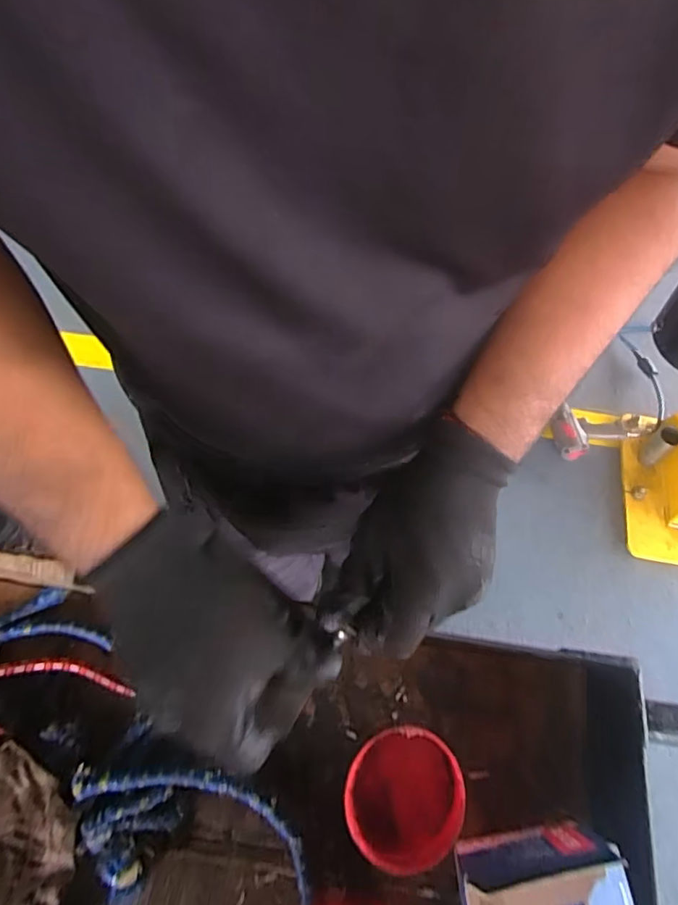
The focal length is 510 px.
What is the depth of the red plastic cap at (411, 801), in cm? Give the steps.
Endpoints: (404, 725), (404, 876)
Actual size ≈ 9.1 cm
Apparent size = 876 − 725 = 151 px
Depth = focal length × actual size / apparent size = 510 × 9.1 / 151 = 30.7 cm
